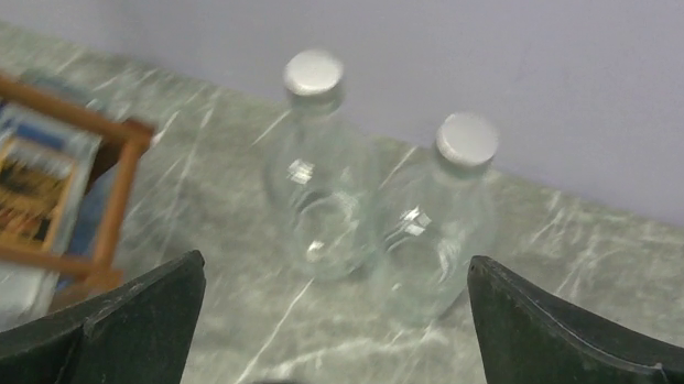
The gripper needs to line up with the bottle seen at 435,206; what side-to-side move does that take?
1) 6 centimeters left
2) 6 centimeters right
2)

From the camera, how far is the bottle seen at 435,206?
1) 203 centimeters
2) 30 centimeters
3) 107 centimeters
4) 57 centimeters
2)

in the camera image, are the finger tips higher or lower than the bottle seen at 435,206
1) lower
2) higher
1)

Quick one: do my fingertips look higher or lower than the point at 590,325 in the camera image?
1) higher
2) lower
1)

